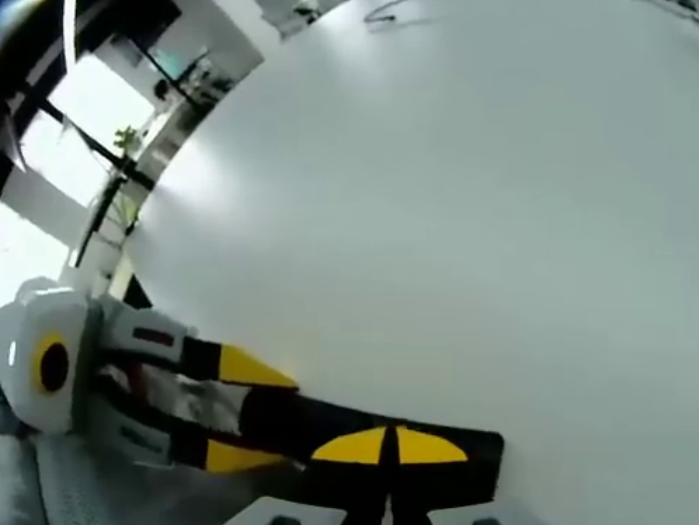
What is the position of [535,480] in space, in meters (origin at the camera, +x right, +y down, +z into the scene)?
(0.080, 0.097, 0.086)

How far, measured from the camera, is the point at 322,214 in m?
0.229

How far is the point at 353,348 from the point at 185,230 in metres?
0.318

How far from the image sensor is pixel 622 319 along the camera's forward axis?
9.6 cm

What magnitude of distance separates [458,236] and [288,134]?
262mm

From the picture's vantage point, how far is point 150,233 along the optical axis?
46.8 cm

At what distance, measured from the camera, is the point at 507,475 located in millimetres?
94

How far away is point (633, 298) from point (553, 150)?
0.110m

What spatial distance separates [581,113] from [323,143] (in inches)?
9.28

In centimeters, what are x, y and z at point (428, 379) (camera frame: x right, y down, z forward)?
(3.8, 5.8, 13.5)

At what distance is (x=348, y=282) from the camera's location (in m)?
0.186

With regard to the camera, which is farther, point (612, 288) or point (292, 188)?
point (292, 188)

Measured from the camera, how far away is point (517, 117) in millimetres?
182

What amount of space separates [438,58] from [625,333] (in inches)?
13.02

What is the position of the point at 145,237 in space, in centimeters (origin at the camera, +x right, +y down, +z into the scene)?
(-40.2, -5.6, 48.3)

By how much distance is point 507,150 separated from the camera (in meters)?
0.173

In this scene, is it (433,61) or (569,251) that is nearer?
(569,251)

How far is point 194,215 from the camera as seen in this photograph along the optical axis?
1.221 ft

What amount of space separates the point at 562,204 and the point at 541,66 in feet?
0.595

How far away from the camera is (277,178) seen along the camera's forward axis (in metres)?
0.292

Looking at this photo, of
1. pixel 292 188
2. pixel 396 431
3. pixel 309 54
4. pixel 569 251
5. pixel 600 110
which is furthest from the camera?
pixel 309 54

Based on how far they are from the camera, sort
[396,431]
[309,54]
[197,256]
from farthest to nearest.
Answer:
[309,54]
[197,256]
[396,431]

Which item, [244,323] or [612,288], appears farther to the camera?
[244,323]
